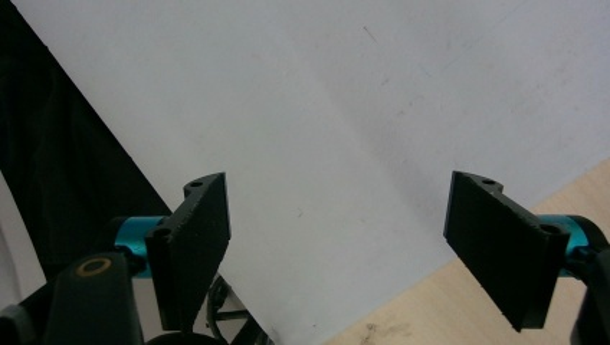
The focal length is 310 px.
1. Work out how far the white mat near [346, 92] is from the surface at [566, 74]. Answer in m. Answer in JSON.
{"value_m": 0.15}
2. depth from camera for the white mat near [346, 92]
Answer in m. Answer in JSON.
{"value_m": 0.25}
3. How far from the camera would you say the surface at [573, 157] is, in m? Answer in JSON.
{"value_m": 0.22}
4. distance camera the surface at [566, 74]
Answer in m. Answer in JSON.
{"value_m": 0.22}
